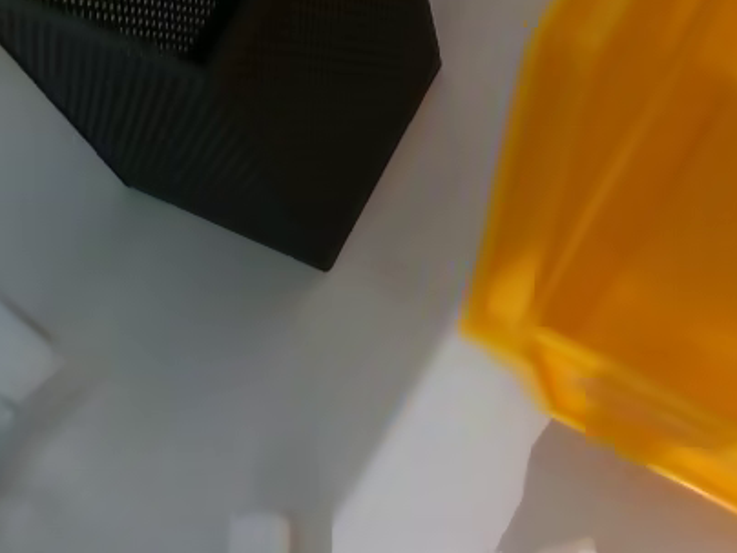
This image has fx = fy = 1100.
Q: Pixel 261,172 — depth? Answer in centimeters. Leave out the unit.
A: 24.9
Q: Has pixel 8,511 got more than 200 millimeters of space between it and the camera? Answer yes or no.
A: yes
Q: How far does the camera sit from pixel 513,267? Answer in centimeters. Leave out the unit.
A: 21.7
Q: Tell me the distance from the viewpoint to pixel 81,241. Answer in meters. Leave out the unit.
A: 0.323
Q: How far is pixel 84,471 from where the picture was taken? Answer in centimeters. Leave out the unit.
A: 29.6
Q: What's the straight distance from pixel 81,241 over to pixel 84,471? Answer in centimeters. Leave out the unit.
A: 7.0
